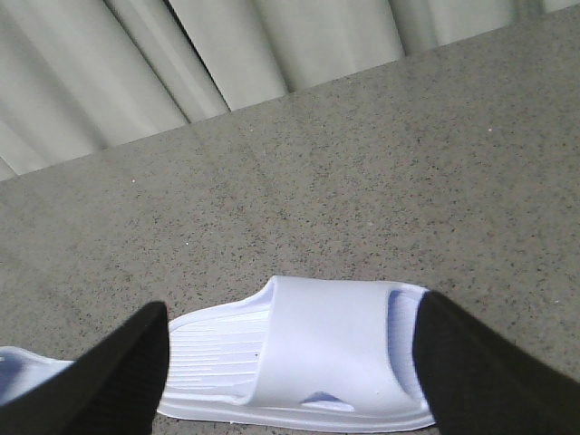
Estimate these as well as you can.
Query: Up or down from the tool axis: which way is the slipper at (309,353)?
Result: down
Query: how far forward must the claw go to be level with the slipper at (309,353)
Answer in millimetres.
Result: 120
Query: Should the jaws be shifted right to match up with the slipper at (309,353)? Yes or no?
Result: yes
